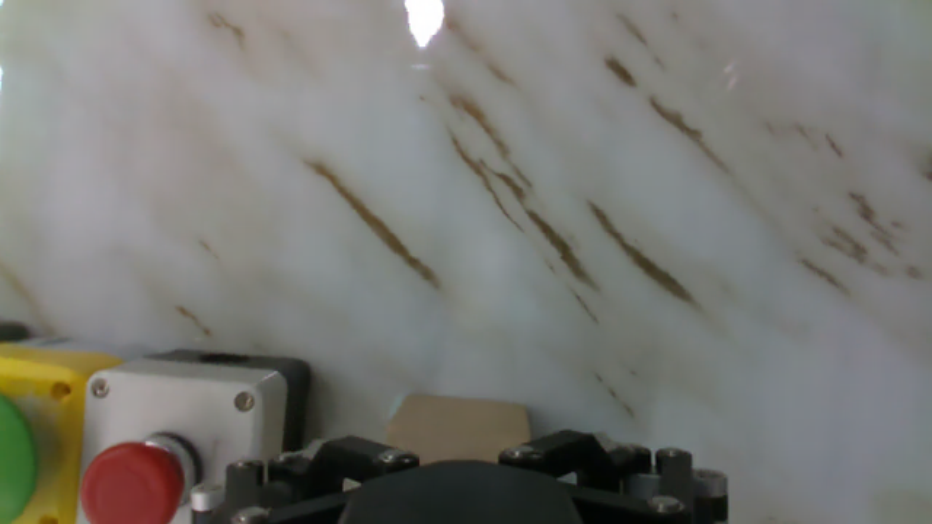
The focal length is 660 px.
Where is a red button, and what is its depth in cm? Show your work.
Position in the image: (134, 478)
Endpoints: (82, 483), (182, 483)
Size in the image = 182 - 82 = 100 px
Actual size ~ 3.4 cm
Distance from the camera = focal length * actual size / size in the image = 660 * 3.4 / 100 = 22.4 cm
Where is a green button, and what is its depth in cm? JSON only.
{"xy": [18, 444], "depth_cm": 24.0}
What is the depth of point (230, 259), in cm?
32.6
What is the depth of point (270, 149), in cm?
32.6
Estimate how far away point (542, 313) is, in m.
0.321
